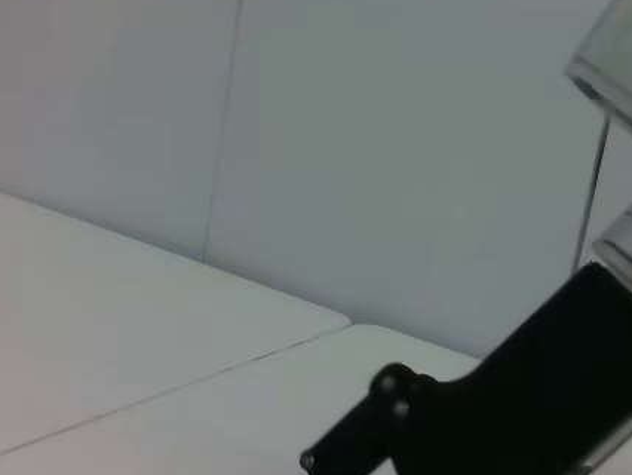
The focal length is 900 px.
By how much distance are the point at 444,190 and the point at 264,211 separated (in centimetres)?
20.0

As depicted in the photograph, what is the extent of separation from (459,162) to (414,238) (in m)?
0.084

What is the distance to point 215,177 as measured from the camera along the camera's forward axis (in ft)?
3.166

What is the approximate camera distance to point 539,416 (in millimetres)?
314

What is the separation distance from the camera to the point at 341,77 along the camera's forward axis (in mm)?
879

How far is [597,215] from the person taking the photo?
0.772m

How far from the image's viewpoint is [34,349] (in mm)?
650

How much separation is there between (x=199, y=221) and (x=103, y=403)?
0.415m

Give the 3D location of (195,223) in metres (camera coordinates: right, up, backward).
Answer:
(-0.132, 0.015, -0.984)

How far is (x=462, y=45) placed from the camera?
81.6 cm

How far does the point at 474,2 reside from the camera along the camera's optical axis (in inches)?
31.81

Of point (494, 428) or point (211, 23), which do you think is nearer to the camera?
point (494, 428)

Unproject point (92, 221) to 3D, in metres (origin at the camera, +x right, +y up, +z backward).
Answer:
(-0.261, 0.018, -1.053)

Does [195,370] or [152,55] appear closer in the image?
[195,370]

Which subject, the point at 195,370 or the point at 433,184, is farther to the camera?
the point at 433,184

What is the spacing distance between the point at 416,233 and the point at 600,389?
1.811ft

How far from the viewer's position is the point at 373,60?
86.1 cm

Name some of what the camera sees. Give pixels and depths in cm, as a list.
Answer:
- pale wall (396, 61): 84.9 cm
